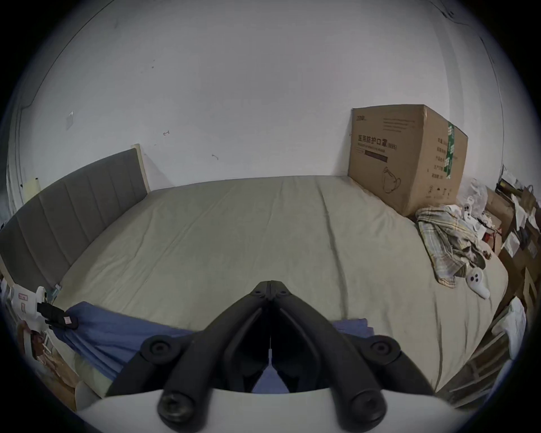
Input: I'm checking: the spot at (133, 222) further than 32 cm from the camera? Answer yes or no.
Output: Yes
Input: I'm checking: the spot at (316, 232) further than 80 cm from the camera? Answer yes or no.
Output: No
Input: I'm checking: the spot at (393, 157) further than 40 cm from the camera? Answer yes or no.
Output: Yes
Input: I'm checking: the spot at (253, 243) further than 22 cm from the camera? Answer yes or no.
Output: Yes
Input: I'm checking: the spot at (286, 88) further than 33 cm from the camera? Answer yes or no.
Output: Yes
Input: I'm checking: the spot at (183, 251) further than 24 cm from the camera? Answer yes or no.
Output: Yes
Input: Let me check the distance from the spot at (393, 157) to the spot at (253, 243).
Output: The vector from the spot at (393, 157) to the spot at (253, 243) has a length of 73.3 cm.
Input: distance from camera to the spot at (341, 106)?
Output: The distance between the lens and the spot at (341, 106) is 82.7 cm.
